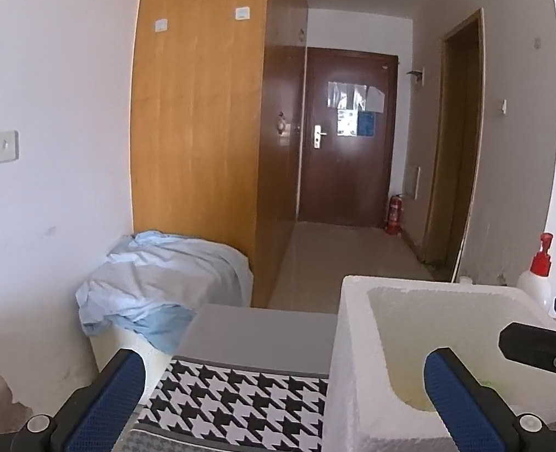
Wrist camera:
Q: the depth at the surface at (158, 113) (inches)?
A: 52.4 in from the camera.
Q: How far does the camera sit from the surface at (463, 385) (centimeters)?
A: 7.8 cm from the camera.
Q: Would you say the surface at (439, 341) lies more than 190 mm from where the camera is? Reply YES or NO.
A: YES
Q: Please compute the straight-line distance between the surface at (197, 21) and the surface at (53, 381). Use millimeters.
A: It's about 1483 mm.
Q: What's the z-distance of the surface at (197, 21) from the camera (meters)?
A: Roughly 1.204 m from the viewpoint.
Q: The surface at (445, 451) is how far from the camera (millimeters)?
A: The depth is 111 mm.
